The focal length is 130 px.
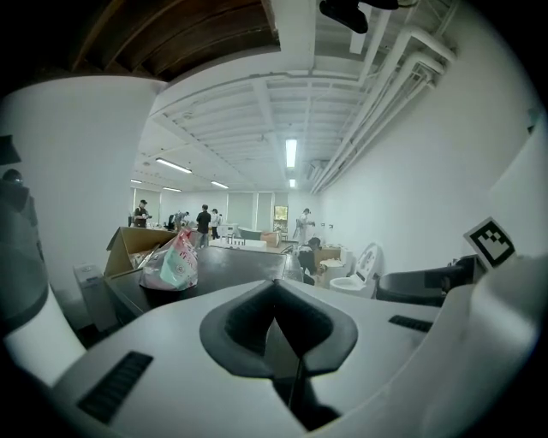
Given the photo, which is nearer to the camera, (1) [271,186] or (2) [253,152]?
(2) [253,152]

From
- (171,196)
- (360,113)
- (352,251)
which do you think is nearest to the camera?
(360,113)

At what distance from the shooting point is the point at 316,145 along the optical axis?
8.485 feet

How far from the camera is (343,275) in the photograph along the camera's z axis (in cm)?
233.3

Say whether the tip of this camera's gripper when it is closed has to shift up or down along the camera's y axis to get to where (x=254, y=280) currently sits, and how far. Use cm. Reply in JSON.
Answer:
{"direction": "down", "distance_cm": 16.2}

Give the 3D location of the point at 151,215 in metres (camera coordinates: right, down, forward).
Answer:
(-4.627, -0.053, 3.929)

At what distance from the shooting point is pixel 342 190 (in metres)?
3.212

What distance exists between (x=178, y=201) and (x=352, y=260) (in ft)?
19.735

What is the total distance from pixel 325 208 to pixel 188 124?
493.1 centimetres

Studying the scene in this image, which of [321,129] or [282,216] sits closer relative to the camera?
[321,129]

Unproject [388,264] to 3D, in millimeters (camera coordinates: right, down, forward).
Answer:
(1559, 650, 1332)

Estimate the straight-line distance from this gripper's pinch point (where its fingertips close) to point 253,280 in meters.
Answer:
0.346

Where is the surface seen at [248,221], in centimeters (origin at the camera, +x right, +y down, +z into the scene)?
(-90.7, 21.1, 495.6)

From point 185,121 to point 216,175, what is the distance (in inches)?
105.79

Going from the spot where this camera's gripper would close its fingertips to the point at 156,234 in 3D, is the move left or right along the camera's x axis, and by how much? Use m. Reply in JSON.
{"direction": "left", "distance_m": 0.958}

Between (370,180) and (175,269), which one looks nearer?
(175,269)

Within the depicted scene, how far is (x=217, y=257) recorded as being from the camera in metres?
0.607

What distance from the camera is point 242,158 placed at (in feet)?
11.398

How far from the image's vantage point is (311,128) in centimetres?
204.6

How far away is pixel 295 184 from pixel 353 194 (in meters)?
2.560

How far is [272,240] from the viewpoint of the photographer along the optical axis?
549.3 centimetres

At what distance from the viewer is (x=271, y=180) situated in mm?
4752

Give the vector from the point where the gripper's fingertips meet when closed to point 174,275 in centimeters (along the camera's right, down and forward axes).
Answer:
(-25.1, 9.2, 15.0)

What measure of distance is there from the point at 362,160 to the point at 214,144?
3196 mm

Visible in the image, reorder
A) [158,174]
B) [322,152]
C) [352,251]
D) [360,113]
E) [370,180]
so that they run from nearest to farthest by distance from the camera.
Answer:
[360,113], [370,180], [352,251], [322,152], [158,174]

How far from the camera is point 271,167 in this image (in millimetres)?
4059

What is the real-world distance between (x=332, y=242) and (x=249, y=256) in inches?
151.54
